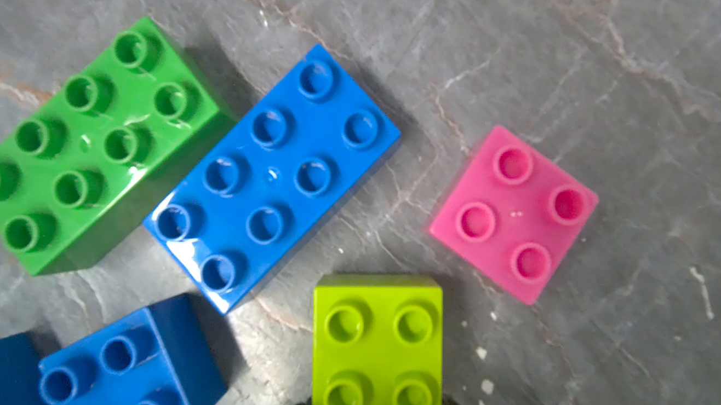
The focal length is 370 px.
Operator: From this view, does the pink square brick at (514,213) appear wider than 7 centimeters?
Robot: No
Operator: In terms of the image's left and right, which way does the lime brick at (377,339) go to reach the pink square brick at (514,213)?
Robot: right
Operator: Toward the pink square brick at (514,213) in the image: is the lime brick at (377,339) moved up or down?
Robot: up
